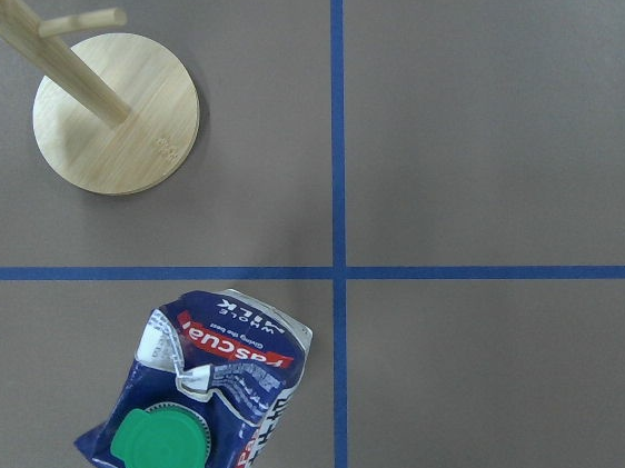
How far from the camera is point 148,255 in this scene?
0.398m

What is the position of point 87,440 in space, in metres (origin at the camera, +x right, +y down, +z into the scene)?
(-0.089, 0.082, 0.203)

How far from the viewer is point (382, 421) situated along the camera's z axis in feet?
1.263

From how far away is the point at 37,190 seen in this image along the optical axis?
15.87 inches

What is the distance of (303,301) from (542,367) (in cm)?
18.6

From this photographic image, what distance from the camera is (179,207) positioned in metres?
0.401

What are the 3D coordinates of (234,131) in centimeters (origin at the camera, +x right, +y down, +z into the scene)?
(-6.1, -8.0, 40.7)

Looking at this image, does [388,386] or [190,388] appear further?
[388,386]

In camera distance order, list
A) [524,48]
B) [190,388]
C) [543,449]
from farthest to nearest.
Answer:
[524,48] → [543,449] → [190,388]

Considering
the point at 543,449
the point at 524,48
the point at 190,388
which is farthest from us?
the point at 524,48

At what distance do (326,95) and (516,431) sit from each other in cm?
29.4

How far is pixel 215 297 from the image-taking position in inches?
10.60

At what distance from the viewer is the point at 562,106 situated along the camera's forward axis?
407 mm

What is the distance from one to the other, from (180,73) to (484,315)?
29.6 centimetres

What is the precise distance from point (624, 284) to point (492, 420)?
0.145 m

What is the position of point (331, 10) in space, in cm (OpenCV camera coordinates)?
(1.6, -17.9, 41.6)

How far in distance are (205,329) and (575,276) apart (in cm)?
29.6

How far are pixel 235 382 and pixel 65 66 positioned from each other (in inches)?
8.48

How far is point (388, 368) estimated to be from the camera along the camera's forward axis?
15.30 inches

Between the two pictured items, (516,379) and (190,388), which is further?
(516,379)

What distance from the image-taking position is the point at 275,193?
402mm

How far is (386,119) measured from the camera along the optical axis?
1.335 feet
